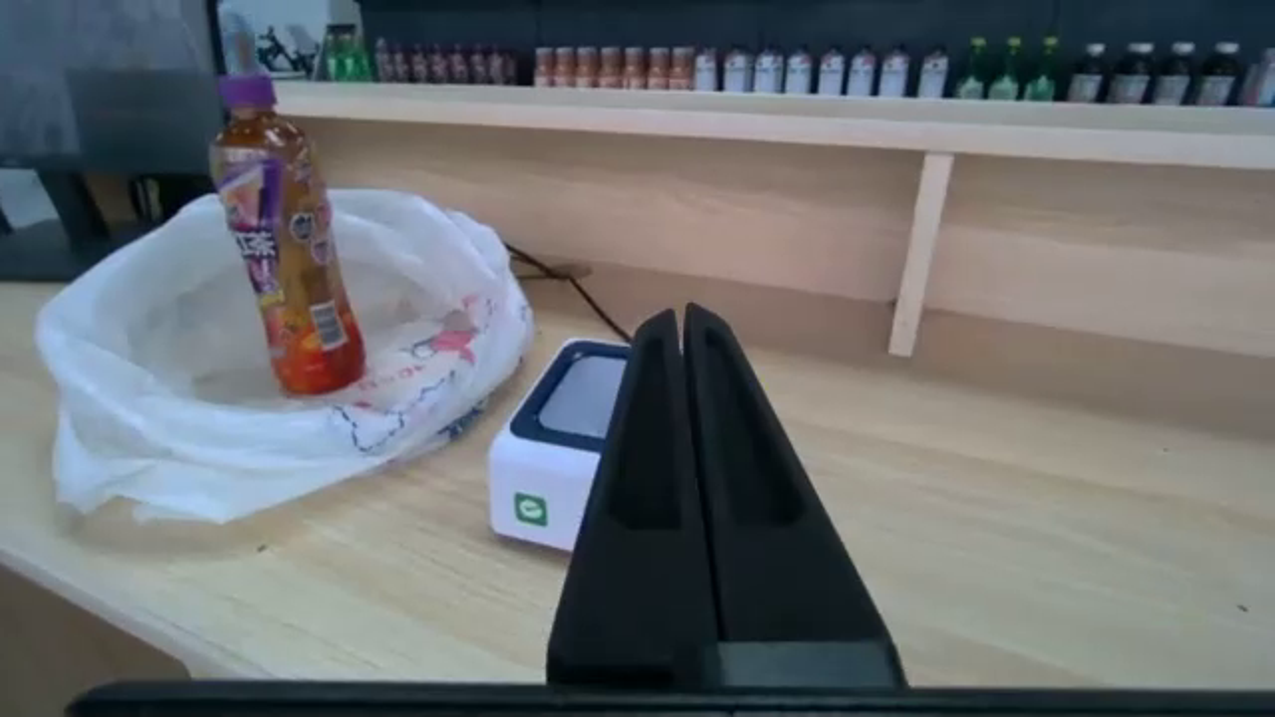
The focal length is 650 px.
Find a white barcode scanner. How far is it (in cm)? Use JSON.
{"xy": [562, 443], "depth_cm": 34.0}
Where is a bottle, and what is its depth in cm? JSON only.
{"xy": [285, 238], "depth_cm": 44.1}
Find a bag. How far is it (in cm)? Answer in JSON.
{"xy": [138, 399], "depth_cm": 40.4}
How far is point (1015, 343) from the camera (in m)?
0.552
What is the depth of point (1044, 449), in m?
0.430
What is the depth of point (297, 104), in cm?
67.2
